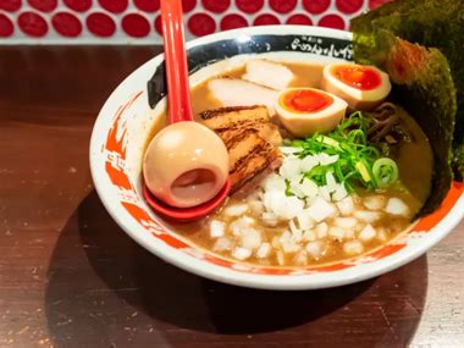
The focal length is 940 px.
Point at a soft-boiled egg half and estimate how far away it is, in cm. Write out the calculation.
Pixel: (309, 111)
Opposite edges: (275, 108), (344, 112)
Span in pixels = √((344 - 275)² + (112 - 108)²) = 69 px
Real span ≈ 4.4 cm
Depth = focal length · real span / span in pixels = 940 · 4.4 / 69 = 59.9 cm
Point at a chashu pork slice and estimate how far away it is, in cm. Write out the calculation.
Pixel: (242, 121)
Opposite edges: (200, 116), (277, 128)
Span in pixels = √((277 - 200)² + (128 - 116)²) = 78 px
Real span ≈ 4.9 cm
Depth = focal length · real span / span in pixels = 940 · 4.9 / 78 = 59.1 cm
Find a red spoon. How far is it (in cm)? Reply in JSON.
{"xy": [182, 141], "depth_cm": 51.3}
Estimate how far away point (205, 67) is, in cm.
62.7
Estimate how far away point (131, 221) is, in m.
0.483
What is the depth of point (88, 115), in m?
0.651
